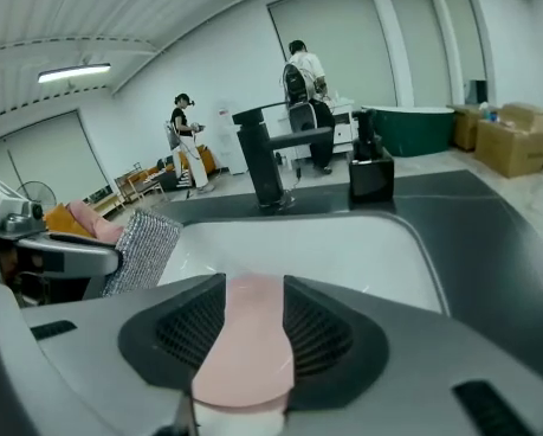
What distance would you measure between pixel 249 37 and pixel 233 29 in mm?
312

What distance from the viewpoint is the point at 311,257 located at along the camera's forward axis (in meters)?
0.32

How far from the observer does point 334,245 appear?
11.61 inches

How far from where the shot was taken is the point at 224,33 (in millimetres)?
1886

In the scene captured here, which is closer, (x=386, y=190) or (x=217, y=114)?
(x=386, y=190)

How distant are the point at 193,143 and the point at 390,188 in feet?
9.21

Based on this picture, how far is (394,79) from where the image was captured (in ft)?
6.35

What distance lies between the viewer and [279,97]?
241.6 cm

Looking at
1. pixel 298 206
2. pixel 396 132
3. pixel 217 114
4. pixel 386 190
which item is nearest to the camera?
pixel 386 190

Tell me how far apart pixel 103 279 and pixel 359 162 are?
13.76 inches

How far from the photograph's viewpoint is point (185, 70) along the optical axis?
90.40 inches

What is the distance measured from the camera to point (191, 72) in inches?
91.13

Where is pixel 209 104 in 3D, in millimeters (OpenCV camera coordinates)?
(-1059, -1968, 2618)

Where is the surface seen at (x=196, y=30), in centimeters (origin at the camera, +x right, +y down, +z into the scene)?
(-119.1, -311.8, 184.9)

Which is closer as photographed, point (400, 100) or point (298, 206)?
point (298, 206)

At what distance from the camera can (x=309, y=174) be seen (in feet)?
7.31

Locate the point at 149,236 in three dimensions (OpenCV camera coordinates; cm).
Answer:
(-13.2, 2.4, 17.1)

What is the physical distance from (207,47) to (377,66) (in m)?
2.75

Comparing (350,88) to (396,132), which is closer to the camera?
(396,132)

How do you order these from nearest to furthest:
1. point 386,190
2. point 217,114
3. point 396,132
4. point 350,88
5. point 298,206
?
point 386,190 < point 298,206 < point 396,132 < point 350,88 < point 217,114

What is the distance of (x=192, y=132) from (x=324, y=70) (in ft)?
7.39

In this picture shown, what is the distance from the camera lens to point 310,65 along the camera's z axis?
1.44 meters

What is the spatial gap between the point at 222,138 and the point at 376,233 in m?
3.00
